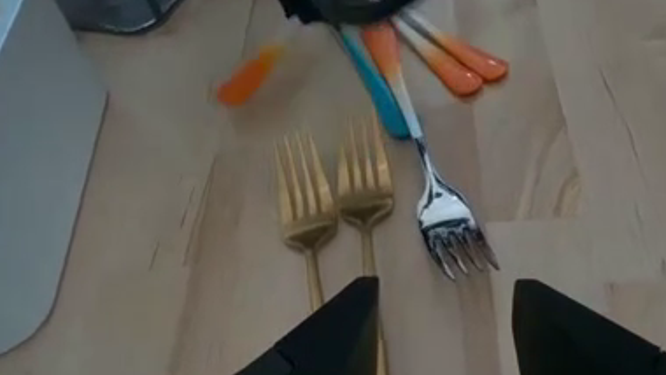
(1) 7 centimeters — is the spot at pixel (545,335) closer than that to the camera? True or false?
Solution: False.
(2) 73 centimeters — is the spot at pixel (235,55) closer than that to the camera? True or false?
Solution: True.
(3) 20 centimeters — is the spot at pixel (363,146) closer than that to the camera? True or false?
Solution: False.
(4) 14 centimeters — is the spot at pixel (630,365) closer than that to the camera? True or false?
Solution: True.
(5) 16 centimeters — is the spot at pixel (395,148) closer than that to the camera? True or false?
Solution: False.
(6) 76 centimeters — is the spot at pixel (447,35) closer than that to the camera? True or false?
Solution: True.
